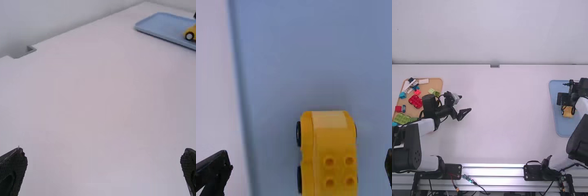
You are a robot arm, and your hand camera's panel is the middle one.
What's the range from the camera to the yellow car at column 333, row 138 (inches)?
Approx. 5.1 in
pointing line of jaws within 2 in of the yellow car at column 333, row 138
True or false?
True
